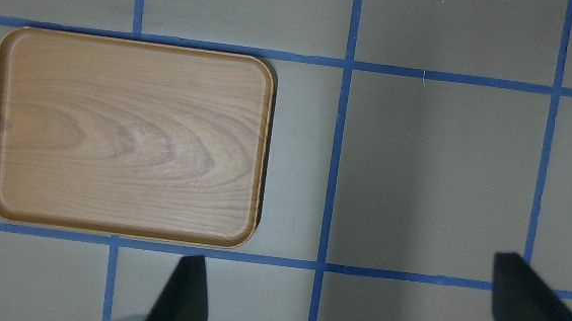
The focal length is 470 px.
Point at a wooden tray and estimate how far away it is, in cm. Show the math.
Location: (125, 136)
Edge pixels: (116, 234), (141, 43)
Span in pixels = sqrt((141 - 116)**2 + (234 - 43)**2) = 193 px
Physical span ~ 22.4 cm
Depth = focal length * physical span / span in pixels = 470 * 22.4 / 193 = 54.5 cm
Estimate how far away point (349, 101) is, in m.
0.539
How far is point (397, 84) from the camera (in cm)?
53.8
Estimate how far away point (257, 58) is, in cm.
53.3
